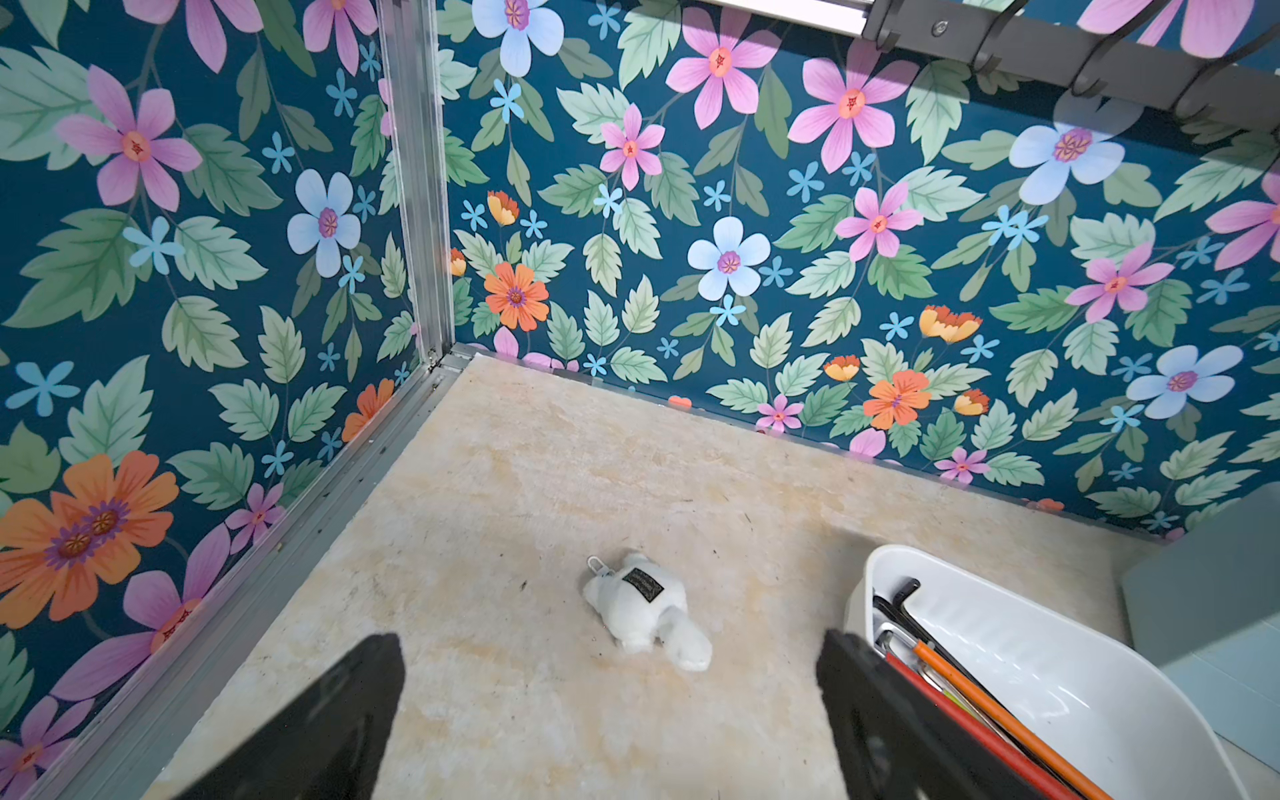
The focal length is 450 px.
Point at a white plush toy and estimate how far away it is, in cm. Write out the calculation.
Position in the image: (637, 595)
Edges: (614, 637), (684, 587)
Apparent size = sqrt((684 - 614)**2 + (637 - 587)**2) = 86 px
Physical size ~ 6.4 cm
Distance from the camera = focal length * physical size / apparent size = 450 * 6.4 / 86 = 33.5 cm
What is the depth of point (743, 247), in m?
0.493
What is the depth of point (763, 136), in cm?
43.2
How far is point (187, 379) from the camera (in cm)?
32.2
